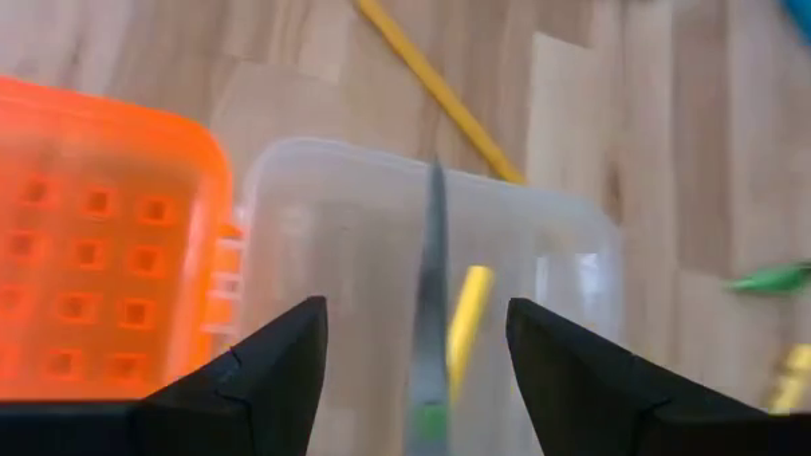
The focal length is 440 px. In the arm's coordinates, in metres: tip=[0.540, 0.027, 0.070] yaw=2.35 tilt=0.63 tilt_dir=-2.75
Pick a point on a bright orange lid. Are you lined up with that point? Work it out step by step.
Bright orange lid: pixel (81, 242)
Spot straight below the gripper: (372, 329)
Offset right in the image ≈ -0.096 m
Offset up in the image ≈ 0.026 m
Image right, in the arm's axes = (cos(yaw), sin(yaw)) = (cos(2.35), sin(2.35)) = (-0.703, 0.711)
Image up, in the arm's axes = (-sin(yaw), cos(yaw)) = (-0.711, -0.703)
Move = offset right * image right + offset up * image up = -0.096 * (-0.703, 0.711) + 0.026 * (-0.711, -0.703) = (0.049, -0.087) m
New position = tip + move = (0.540, 0.027) + (0.049, -0.087) = (0.589, -0.060) m
Length of the move = sqrt(0.049^2 + (-0.087)^2) = 0.100 m
Lined up (within 0.02 m)? 0.100 >= 0.02, so no
